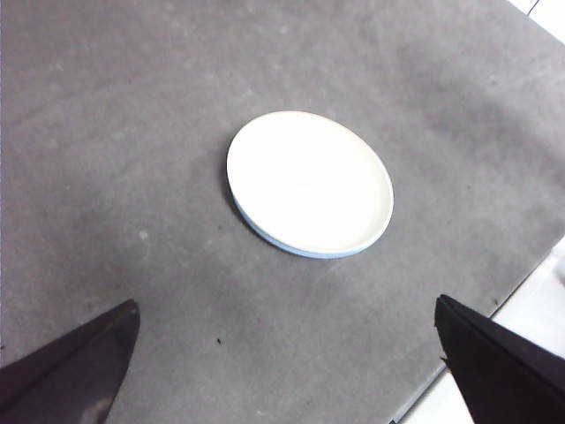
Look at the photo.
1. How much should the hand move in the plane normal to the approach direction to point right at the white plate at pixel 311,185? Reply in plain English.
The alignment correction needed for the white plate at pixel 311,185 in the gripper's frame is 2.6 centimeters to the right and 7.0 centimeters down.
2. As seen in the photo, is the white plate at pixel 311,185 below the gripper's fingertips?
No.
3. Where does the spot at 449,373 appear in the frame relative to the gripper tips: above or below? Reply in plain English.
The spot at 449,373 appears below the gripper tips in the frame.
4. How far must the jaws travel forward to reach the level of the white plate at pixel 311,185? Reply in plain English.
The approach depth from the fingertips to the white plate at pixel 311,185 is about 36.7 centimeters.
